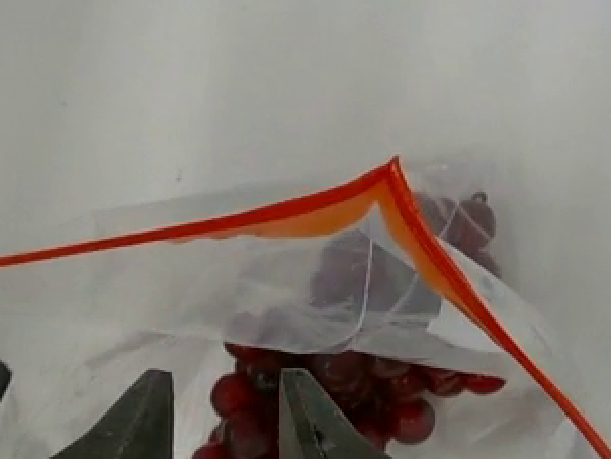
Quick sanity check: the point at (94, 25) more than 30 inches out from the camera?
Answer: nope
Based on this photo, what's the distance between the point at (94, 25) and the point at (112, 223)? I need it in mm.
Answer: 113
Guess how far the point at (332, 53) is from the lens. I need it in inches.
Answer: 15.2
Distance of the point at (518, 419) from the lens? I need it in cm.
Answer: 33.3
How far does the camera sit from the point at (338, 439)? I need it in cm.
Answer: 10.5
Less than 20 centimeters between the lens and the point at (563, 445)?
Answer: nope
